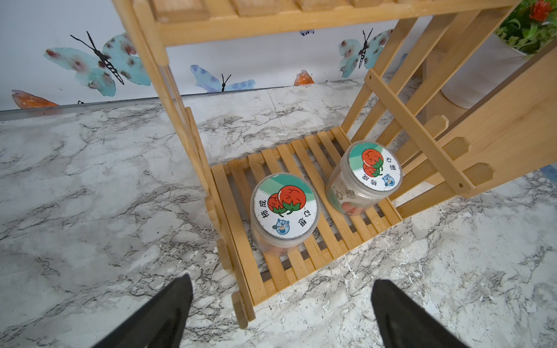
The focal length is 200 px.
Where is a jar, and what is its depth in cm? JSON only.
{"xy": [366, 177], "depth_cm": 26.1}
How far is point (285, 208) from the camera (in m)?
0.23
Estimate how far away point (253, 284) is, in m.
0.27
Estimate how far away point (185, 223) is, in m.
0.30
